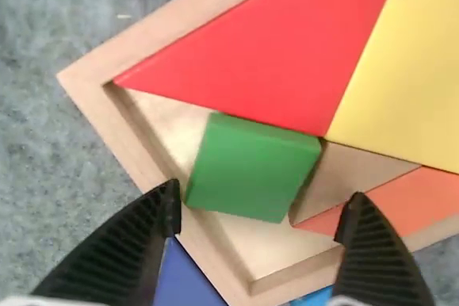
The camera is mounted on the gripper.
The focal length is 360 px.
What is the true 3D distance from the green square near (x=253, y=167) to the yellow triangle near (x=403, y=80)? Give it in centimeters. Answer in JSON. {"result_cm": 5.5}
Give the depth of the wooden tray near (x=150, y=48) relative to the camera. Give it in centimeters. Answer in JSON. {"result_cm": 11.0}
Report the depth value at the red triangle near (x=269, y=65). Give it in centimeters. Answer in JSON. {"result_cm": 11.1}
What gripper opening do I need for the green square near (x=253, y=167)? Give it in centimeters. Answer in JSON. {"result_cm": 3.9}
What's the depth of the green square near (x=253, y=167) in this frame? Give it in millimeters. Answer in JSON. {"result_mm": 122}
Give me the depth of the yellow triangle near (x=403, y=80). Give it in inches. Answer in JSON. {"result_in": 4.5}
